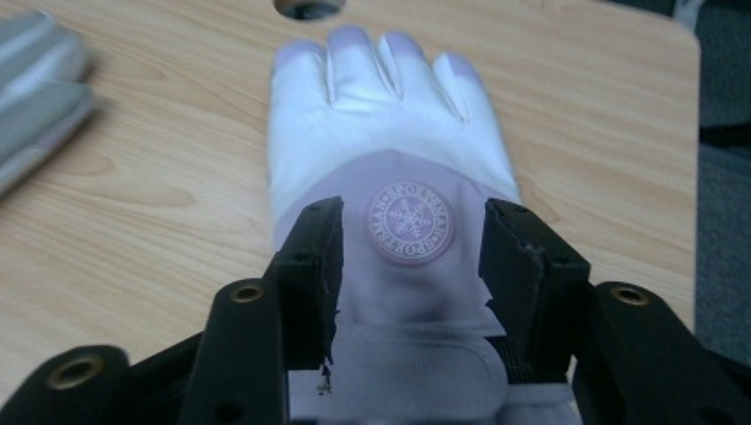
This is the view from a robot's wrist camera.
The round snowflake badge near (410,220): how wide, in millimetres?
28 millimetres.

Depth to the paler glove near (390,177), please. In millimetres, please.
137 millimetres.

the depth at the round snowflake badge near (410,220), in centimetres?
13.0 centimetres.

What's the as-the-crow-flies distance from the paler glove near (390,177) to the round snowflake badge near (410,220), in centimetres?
1.8 centimetres.

